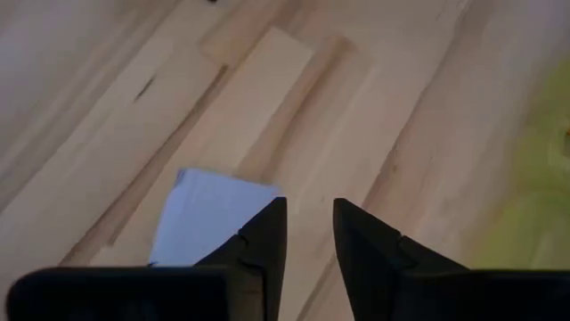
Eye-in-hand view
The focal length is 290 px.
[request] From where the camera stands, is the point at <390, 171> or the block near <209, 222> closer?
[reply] the block near <209, 222>
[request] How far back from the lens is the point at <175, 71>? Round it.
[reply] 0.22 m
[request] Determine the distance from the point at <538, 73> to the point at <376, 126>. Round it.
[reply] 0.18 m
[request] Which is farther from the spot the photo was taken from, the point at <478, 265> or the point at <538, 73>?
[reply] the point at <538, 73>
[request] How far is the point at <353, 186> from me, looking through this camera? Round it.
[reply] 0.22 m
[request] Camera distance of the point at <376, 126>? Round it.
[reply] 0.24 m
